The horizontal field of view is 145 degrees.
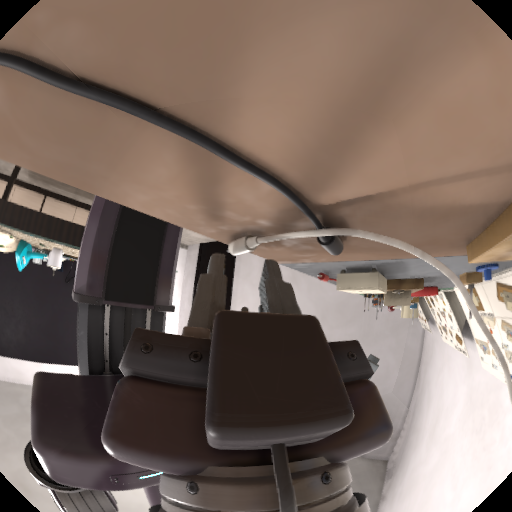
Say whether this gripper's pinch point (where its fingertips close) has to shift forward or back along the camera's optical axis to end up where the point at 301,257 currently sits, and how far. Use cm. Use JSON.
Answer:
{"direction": "forward", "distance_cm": 5.0}

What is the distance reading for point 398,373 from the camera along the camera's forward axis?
1.379 m

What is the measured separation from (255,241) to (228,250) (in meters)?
0.045

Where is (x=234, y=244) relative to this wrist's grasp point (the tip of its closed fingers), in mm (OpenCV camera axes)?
(-6, -21, -1)

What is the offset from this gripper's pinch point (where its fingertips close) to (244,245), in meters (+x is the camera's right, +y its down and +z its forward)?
(0.002, -0.020, -0.014)

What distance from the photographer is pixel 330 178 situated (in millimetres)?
68

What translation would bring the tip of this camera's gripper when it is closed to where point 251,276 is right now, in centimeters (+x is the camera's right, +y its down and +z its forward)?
(-5.0, 26.3, 254.1)

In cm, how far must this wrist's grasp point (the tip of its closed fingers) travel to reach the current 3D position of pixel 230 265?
280.0

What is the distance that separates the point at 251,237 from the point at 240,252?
1.7 cm

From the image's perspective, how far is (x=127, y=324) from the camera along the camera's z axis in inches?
13.74

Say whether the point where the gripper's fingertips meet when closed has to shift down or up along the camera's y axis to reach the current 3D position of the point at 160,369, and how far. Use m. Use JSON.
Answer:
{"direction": "down", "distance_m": 0.024}

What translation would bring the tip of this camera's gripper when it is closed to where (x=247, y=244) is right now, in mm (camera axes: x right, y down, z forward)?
(4, -21, -14)

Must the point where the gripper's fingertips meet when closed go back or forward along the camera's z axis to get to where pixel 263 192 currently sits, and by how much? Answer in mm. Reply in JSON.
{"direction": "back", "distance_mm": 72}

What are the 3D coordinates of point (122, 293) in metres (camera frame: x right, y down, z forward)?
(-0.274, 0.077, 0.347)

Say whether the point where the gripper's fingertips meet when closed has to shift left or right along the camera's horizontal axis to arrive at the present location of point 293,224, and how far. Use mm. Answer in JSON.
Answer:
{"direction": "right", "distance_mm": 33}

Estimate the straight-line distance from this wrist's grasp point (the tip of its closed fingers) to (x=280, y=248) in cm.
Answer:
4.3

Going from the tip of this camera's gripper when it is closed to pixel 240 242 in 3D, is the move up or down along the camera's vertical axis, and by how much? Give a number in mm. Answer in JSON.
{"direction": "up", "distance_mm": 22}

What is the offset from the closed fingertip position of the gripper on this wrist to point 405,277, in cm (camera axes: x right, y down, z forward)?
(27.2, 2.5, 12.6)

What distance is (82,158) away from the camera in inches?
2.19
